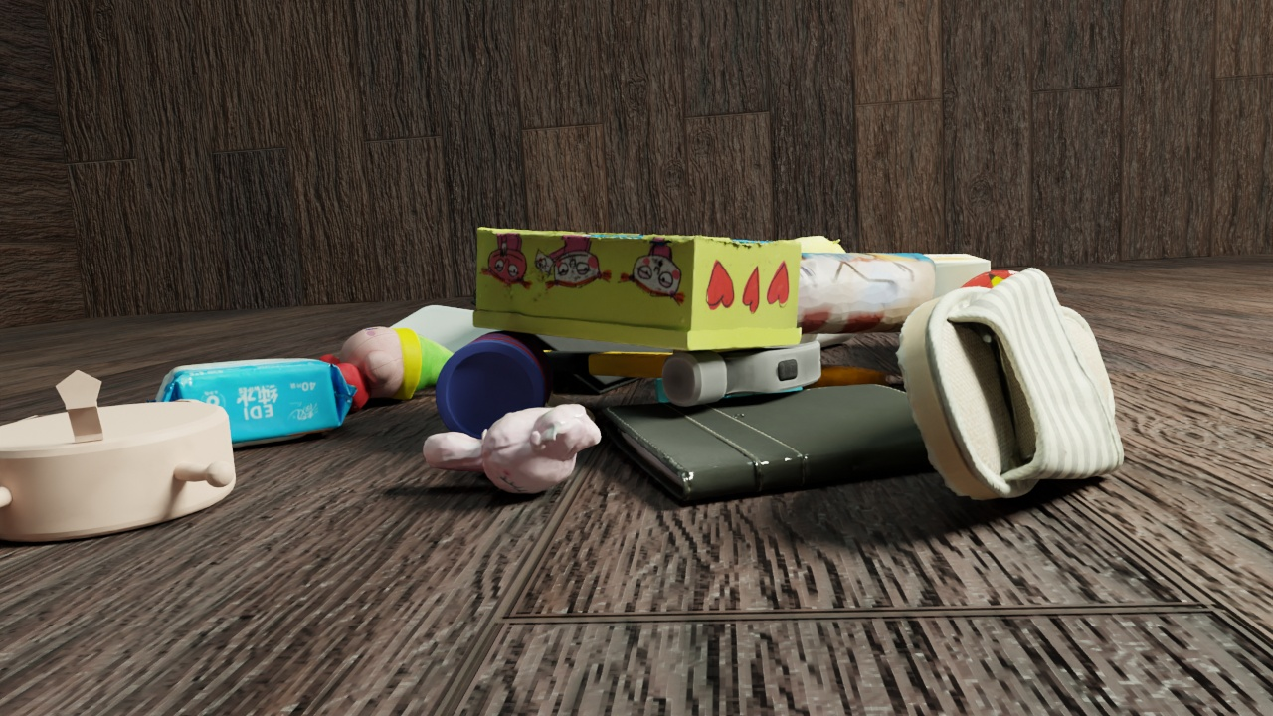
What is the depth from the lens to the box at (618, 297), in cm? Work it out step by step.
Edge pixels: (476, 286), (798, 297)
Actual size across the view ≈ 22.8 cm
Size in the image = sqrt((798 - 476)^2 + (297 - 286)^2) = 322 px
Focal length ≈ 910 px
Distance from the camera = focal length * actual size / size in the image = 910 * 22.8 / 322 = 64.4 cm
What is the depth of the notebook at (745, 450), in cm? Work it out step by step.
Edge pixels: (620, 448), (916, 423)
Actual size across the view ≈ 18.3 cm
Size in the image = sqrt((916 - 620)^2 + (448 - 423)^2) = 297 px
Distance from the camera = focal length * actual size / size in the image = 910 * 18.3 / 297 = 56.1 cm
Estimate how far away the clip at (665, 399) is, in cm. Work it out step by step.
Edge pixels: (654, 389), (803, 389)
Actual size across the view ≈ 12.8 cm
Size in the image = 803 - 654 = 149 px
Distance from the camera = focal length * actual size / size in the image = 910 * 12.8 / 149 = 78.2 cm
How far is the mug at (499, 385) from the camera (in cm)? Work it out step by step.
Edge pixels: (437, 408), (546, 355)
Actual size across the view ≈ 8.7 cm
Size in the image = sqrt((546 - 437)^2 + (408 - 355)^2) = 121 px
Distance from the camera = focal length * actual size / size in the image = 910 * 8.7 / 121 = 65.4 cm
